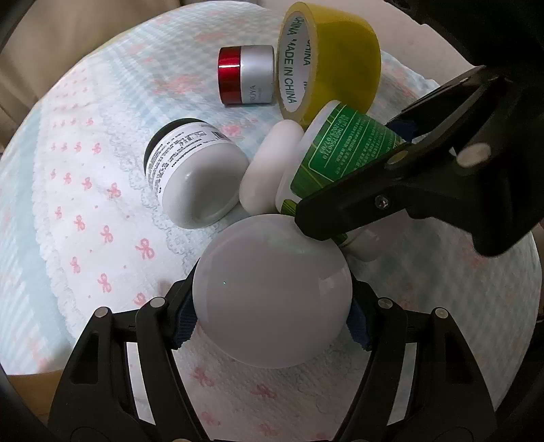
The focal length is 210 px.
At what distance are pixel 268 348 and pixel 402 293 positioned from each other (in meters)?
0.10

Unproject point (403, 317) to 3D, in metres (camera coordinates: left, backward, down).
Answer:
(-0.051, -0.061, 0.041)

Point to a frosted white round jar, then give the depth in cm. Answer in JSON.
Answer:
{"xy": [272, 292], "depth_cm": 7.8}

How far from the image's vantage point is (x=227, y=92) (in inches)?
5.77

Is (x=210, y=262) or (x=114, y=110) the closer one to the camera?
(x=210, y=262)

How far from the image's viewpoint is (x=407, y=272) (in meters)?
0.12

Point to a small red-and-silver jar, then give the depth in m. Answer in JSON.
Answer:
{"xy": [246, 74], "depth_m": 0.137}

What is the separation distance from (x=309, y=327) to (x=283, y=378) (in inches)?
2.21

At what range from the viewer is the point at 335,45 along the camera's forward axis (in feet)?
0.24

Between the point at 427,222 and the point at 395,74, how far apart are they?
206 millimetres

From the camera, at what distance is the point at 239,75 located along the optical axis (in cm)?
13.7

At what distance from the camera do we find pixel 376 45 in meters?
0.07

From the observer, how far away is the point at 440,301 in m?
0.11

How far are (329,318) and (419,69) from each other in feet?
1.72

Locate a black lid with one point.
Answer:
[160,135]

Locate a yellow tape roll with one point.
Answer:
(329, 57)

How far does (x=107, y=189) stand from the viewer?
136 millimetres

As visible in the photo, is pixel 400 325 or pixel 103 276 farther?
pixel 103 276

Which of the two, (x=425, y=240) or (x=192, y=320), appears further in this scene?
(x=425, y=240)

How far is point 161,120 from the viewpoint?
160mm

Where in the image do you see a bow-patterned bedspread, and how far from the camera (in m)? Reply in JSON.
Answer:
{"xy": [101, 203], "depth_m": 0.131}

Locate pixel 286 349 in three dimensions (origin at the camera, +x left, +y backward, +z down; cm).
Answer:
(-0.6, -7.3, 5.7)
